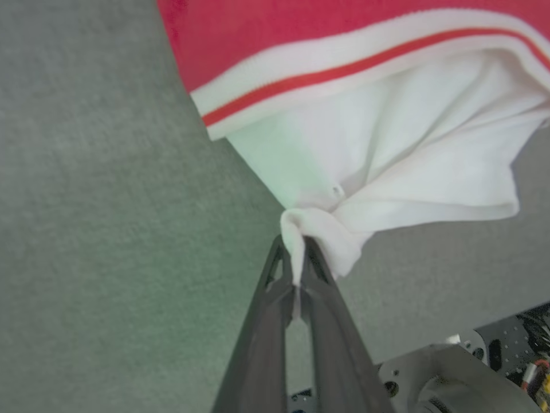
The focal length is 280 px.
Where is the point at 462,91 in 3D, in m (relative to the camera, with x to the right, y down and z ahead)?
(0.070, -0.043, 0.098)

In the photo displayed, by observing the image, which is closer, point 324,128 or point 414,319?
point 324,128

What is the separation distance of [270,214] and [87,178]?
61mm

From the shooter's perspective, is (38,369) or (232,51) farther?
(38,369)

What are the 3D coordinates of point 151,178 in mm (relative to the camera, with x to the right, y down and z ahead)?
(-41, -9, 97)

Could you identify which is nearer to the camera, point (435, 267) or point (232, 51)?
point (232, 51)

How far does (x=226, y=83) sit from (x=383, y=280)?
98 millimetres

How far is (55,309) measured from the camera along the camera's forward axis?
4.20 inches

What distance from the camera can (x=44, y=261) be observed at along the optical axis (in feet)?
0.334

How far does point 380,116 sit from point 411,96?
0.014m

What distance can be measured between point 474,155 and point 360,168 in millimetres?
47

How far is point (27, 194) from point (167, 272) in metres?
0.052

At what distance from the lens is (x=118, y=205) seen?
9.9cm

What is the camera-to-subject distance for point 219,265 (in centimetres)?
10.7

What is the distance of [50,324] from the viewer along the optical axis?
0.108 m

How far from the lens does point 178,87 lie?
0.090 m

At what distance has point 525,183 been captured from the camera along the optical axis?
11.1 cm

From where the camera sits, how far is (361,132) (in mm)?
99

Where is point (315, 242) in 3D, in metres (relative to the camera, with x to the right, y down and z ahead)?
(0.013, 0.011, 0.091)

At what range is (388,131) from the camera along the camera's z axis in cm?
9.9

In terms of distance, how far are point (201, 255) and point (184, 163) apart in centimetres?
3.4
